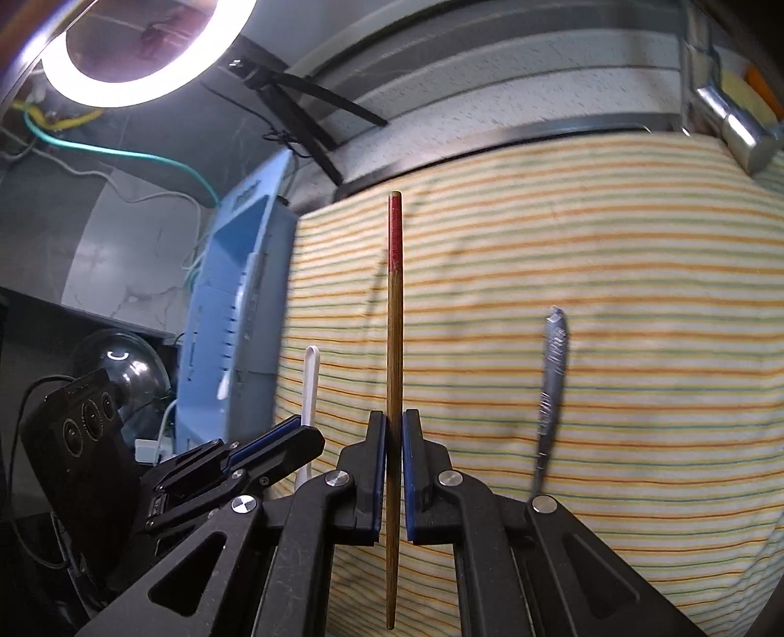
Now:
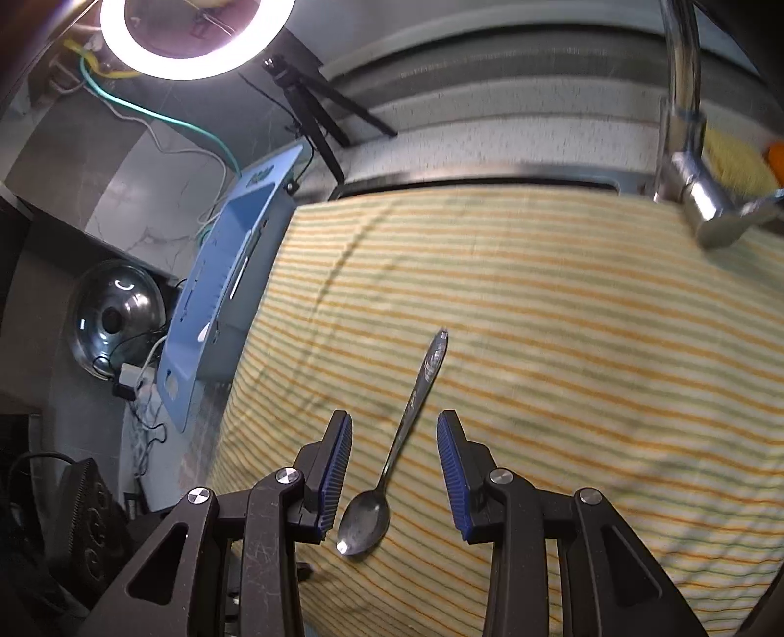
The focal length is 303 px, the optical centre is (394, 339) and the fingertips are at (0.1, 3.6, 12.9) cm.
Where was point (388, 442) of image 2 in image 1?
[528, 464]
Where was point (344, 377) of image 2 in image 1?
[439, 401]
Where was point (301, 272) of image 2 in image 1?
[330, 287]
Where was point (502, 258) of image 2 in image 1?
[591, 214]
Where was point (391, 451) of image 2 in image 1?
[530, 473]
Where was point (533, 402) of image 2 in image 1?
[682, 362]
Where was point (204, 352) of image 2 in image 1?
[230, 410]
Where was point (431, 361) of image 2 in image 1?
[554, 350]
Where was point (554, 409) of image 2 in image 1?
[699, 365]
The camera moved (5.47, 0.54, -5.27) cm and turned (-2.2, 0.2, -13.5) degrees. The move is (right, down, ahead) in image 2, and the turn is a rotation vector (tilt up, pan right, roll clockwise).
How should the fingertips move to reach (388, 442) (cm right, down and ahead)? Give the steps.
Same point in image 1: (528, 464)
Lens distortion: too large to triangulate
Depth by eye: about 19.0 cm
Right of the camera: about -0.4 cm
Down from the camera: about 6.7 cm
Offset = (right, down, depth) - fingertips = (-0.4, 6.7, 19.0) - (0.1, 3.6, 12.9) = (-0.5, 3.1, 6.1) cm
Would the fingertips close on that exact spot? no
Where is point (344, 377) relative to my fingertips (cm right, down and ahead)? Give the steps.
Same point in image 1: (439, 401)
Lens distortion: small
Corrected for the turn = (439, 401) rotated by (2.2, -0.2, 13.5) degrees = (423, 398)
Shift in x = 423 - 344 = 79 px
Pixels from centre = 423 - 394 = 29 px
Depth = (focal length * move right - pixels from centre * move ahead) / shift = (303 * 5.47 - 29 * (-5.27)) / 79 = (1657.41 - (-152.83)) / 79 = 1810.24 / 79 = 22.9 cm
Right of the camera = (x - centre x) * depth / focal length = (344 - 394) * 22.9 / 303 = -3.8 cm
Down from the camera = (y - centre y) * depth / focal length = (377 - 339) * 22.9 / 303 = 2.9 cm
Offset = (right, down, depth) - fingertips = (-3.8, 2.9, 22.9) - (0.1, 3.6, 12.9) = (-3.9, -0.7, 10.0) cm
Would the fingertips close on that exact spot? no
